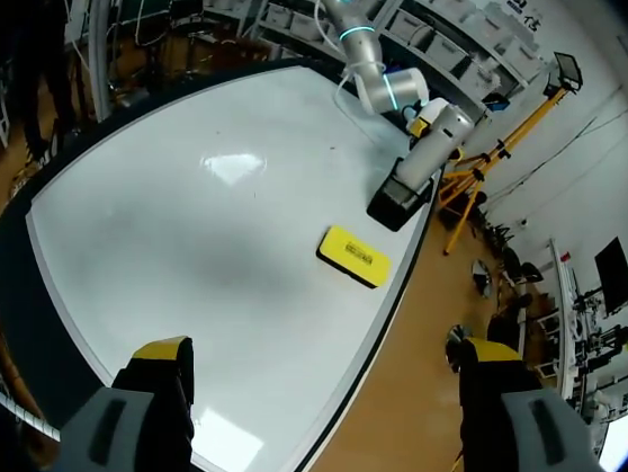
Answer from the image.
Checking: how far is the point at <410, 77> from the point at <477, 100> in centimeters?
142.8
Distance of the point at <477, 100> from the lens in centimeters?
123.7
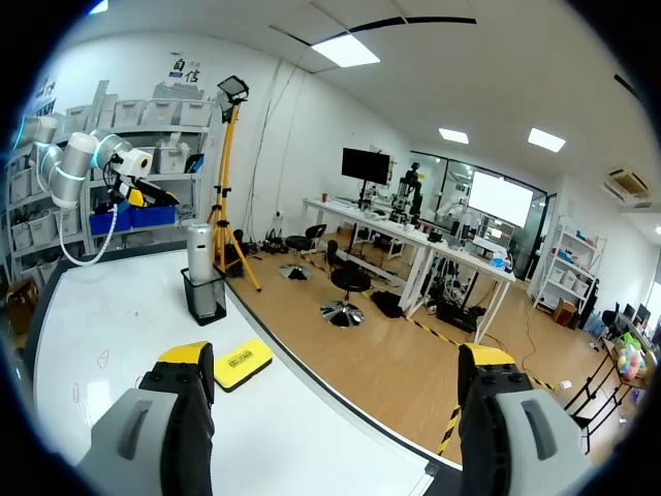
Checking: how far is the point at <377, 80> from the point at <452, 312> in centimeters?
326.0
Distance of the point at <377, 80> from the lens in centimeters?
241.3
